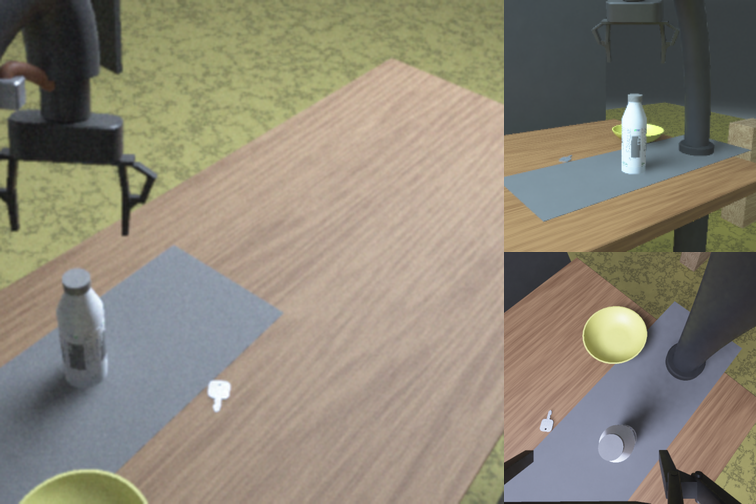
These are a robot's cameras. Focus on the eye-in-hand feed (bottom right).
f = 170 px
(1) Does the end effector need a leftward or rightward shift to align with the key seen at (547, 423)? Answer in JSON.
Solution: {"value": "left"}
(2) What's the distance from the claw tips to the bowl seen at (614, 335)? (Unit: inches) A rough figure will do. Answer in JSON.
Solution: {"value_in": 13}
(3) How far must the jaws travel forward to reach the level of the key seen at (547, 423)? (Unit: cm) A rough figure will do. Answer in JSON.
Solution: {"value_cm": 23}
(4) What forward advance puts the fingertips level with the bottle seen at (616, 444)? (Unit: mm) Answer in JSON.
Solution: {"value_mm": 65}
